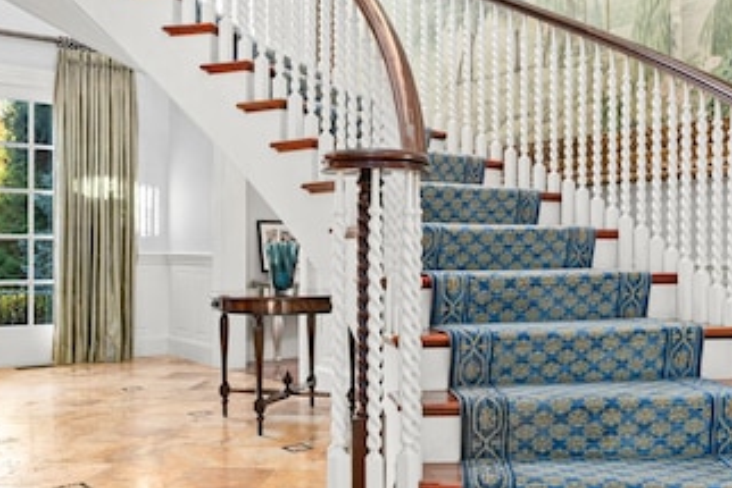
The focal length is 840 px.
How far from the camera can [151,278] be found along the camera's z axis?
754cm

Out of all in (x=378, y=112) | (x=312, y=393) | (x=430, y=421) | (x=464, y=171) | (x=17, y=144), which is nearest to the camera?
(x=430, y=421)

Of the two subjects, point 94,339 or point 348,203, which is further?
point 94,339

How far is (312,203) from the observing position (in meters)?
3.65

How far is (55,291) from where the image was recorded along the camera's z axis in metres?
6.96

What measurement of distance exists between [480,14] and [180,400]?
3.00 meters

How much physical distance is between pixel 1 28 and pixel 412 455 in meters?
5.91

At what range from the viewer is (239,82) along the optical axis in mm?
3896

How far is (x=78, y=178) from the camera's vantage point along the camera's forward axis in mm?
7000

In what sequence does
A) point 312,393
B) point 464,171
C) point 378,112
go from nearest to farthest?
point 378,112 → point 464,171 → point 312,393

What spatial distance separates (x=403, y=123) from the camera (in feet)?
8.89

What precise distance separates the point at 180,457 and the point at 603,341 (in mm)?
2123

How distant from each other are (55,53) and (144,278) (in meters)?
2.02

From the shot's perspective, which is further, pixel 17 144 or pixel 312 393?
pixel 17 144

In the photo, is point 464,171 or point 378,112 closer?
point 378,112

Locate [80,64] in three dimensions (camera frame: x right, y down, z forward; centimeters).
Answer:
(-235, -148, 707)

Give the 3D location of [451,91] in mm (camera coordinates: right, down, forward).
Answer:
(446, -791, 4364)

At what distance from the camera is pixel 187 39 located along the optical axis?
13.1ft

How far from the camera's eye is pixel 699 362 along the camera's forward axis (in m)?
2.89

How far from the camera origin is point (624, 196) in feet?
12.0

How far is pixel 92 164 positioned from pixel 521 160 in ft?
13.9

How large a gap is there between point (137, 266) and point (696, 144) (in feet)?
17.2

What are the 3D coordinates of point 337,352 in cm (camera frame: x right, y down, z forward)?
(-7, 29, 225)
